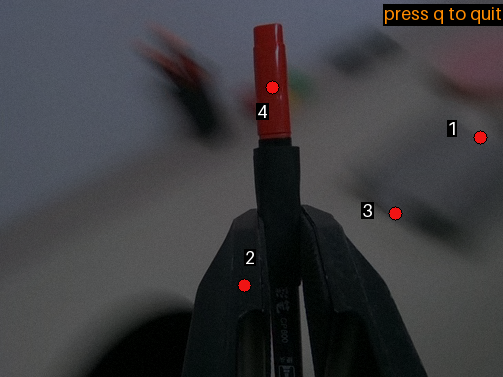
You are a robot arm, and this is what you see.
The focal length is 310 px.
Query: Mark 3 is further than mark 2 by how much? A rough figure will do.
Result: 22 centimeters.
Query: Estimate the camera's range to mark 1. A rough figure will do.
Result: 32 centimeters.
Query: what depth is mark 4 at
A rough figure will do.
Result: 9 centimeters.
